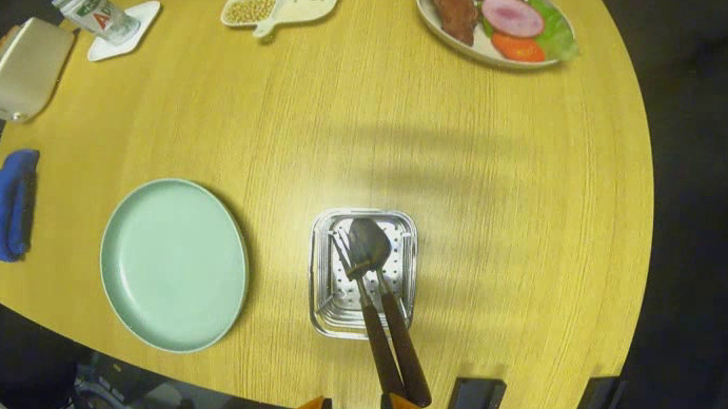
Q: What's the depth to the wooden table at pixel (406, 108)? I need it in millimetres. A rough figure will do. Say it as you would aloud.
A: three hundred fifty-three millimetres
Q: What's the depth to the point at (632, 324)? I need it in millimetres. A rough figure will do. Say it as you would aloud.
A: three hundred four millimetres
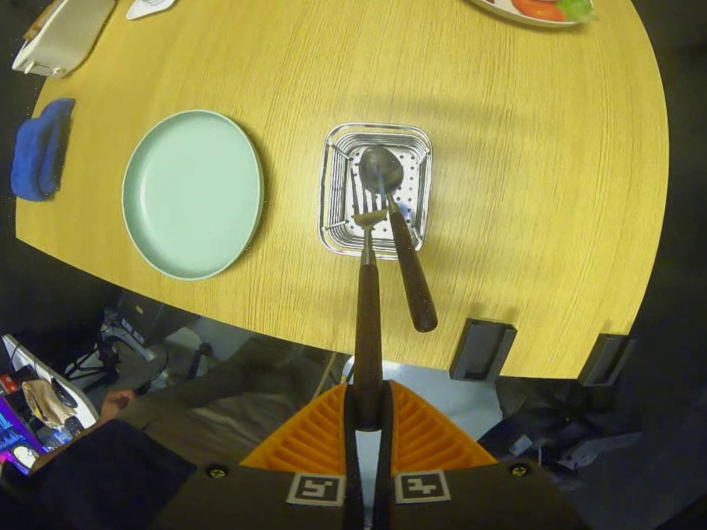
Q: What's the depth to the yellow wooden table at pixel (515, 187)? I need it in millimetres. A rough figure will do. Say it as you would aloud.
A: two hundred eighty-six millimetres
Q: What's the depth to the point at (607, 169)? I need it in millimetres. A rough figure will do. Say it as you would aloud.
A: two hundred sixty-two millimetres
